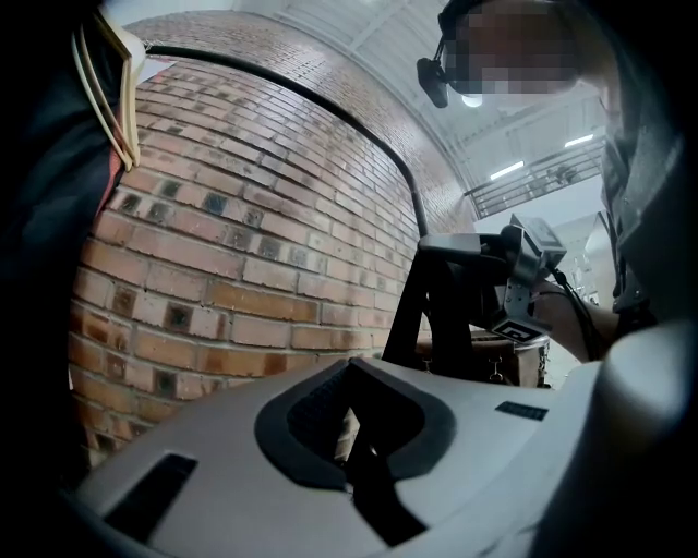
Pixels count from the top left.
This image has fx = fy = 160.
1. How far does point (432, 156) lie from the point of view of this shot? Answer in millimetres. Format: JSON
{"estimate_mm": 1991}
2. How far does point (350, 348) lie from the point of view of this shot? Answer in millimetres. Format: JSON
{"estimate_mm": 429}
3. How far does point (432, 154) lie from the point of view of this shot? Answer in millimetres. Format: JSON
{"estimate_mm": 2079}
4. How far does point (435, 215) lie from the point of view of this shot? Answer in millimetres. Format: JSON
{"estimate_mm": 1173}
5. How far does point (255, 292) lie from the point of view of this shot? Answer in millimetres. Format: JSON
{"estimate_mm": 312}
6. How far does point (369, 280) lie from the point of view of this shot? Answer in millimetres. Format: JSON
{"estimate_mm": 527}
